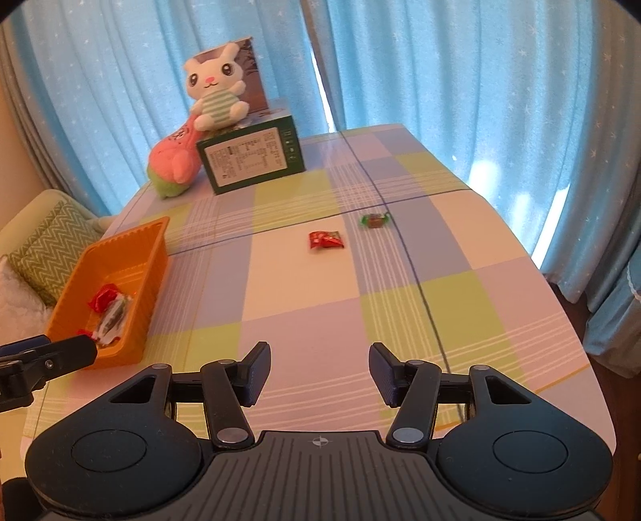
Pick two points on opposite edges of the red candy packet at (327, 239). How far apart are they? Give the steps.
Real span ≈ 4.7 cm
Opposite edges: (308, 240), (341, 239)
Span in the image = √((341 − 308)² + (240 − 239)²) = 33 px
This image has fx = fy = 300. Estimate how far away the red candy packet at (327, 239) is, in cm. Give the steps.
Depth = focal length × real span ÷ span in the image = 300 × 4.7 ÷ 33 = 42.7 cm
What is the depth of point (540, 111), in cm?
59.9
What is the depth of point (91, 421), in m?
0.050
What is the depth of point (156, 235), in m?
0.470
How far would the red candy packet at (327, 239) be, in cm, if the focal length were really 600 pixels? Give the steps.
Depth = focal length × real span ÷ span in the image = 600 × 4.7 ÷ 33 = 85.5 cm
